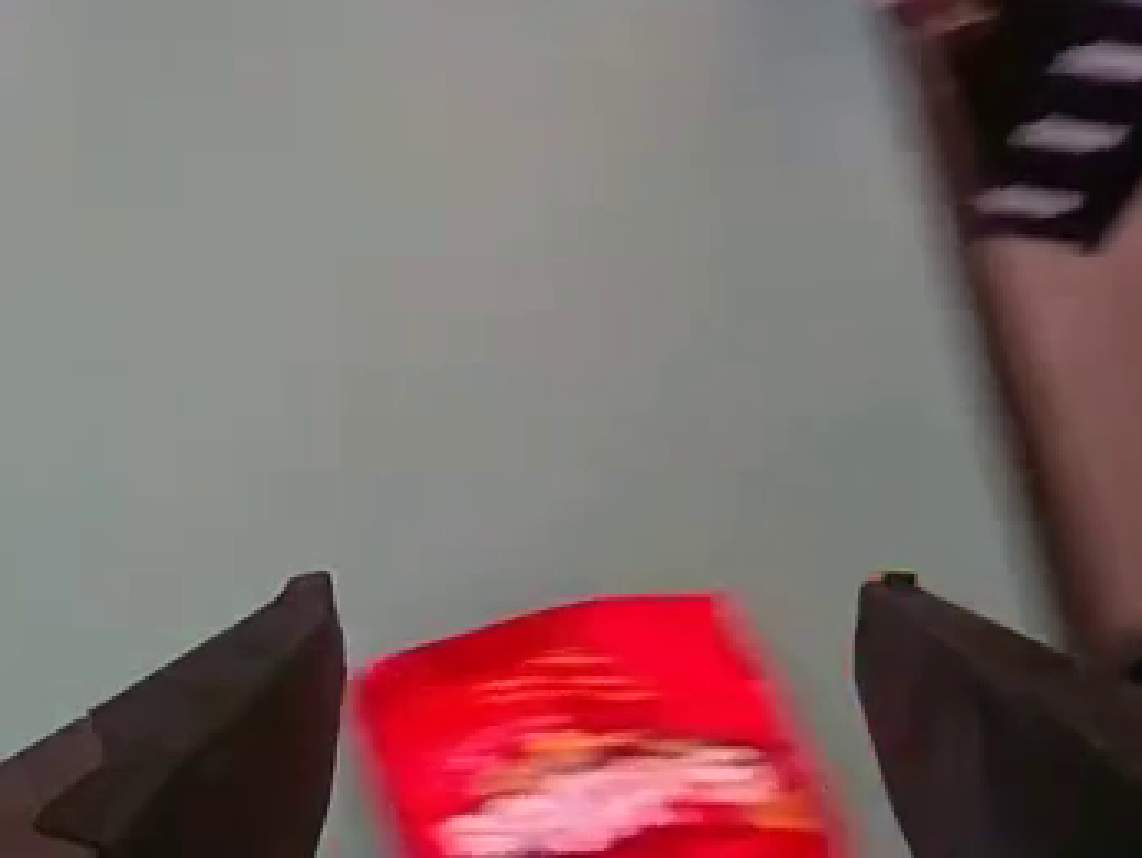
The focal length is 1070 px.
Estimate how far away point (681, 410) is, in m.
0.260
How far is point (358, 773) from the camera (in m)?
0.196
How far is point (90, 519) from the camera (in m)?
0.221
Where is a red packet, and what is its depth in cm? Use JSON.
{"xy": [589, 760], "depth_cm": 19.3}
